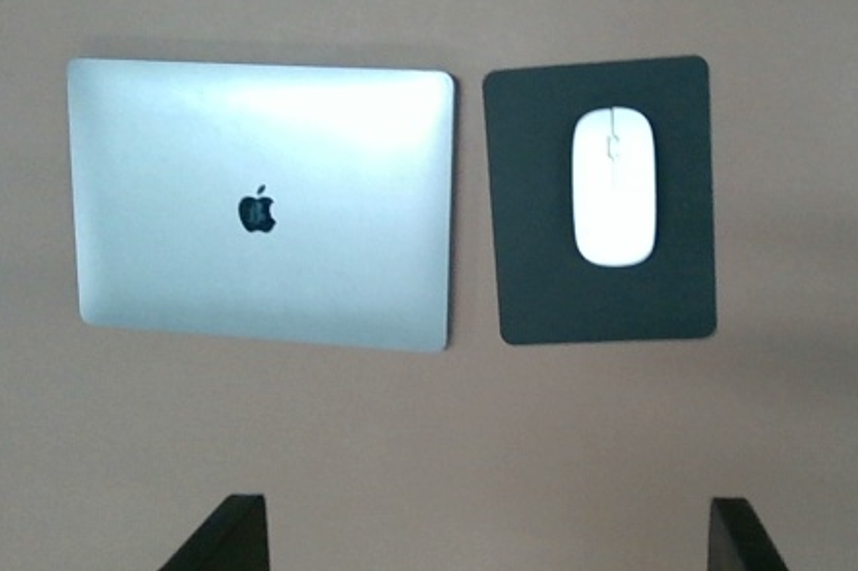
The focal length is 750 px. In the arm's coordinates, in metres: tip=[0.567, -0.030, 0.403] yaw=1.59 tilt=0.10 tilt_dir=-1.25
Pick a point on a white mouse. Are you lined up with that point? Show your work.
White mouse: pixel (612, 142)
Where the gripper would land: (574, 270)
Error right in the image ~ 0.030 m
Error up in the image ~ 0.094 m
Image right, in the arm's axes = (cos(yaw), sin(yaw)) = (cos(1.59), sin(1.59)) = (-0.019, 1.000)
Image up, in the arm's axes = (-sin(yaw), cos(yaw)) = (-1.000, -0.019)
Move = error right * image right + error up * image up = 0.030 * (-0.019, 1.000) + 0.094 * (-1.000, -0.019) = (-0.095, 0.028) m
New position = tip + move = (0.567, -0.030) + (-0.095, 0.028) = (0.472, -0.002) m
Length of the move = sqrt((-0.095)**2 + 0.028**2) = 0.099 m
Lined up (within 0.02 m)? 0.099 >= 0.02, so no
